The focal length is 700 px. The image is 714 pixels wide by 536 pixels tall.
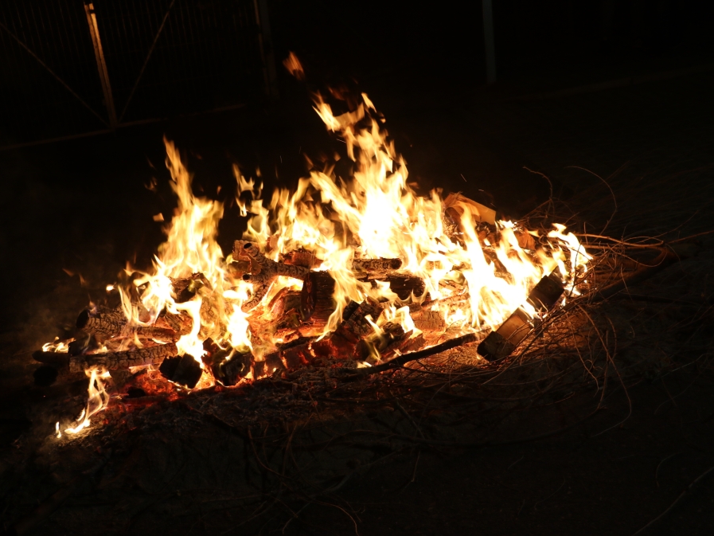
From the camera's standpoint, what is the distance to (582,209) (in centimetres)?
590

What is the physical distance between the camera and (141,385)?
13.2 feet

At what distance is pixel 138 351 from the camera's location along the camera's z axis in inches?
157

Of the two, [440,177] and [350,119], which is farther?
[350,119]

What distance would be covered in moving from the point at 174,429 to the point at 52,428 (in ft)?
2.30

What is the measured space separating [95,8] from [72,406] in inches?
353

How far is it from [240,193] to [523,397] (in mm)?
4855

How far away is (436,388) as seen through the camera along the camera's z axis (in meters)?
3.80

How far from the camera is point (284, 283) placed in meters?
4.67

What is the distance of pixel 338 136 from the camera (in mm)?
9457

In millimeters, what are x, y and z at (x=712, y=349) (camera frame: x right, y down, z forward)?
(1985, 454, 3888)

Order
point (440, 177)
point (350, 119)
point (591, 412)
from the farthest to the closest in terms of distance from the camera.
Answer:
point (350, 119) > point (440, 177) > point (591, 412)

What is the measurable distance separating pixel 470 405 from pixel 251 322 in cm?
155

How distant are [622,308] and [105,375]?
10.3 feet

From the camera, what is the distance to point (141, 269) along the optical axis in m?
5.82

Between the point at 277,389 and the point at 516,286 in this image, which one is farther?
the point at 516,286

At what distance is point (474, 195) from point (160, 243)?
304 cm

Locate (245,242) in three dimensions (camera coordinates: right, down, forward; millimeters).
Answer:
(-778, -178, 4897)

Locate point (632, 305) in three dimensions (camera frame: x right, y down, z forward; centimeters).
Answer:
(174, 24, 441)

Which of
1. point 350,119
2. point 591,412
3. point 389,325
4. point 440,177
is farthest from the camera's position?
point 350,119

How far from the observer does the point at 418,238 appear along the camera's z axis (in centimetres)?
501

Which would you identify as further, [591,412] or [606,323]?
[606,323]

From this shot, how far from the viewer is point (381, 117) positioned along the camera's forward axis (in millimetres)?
10363
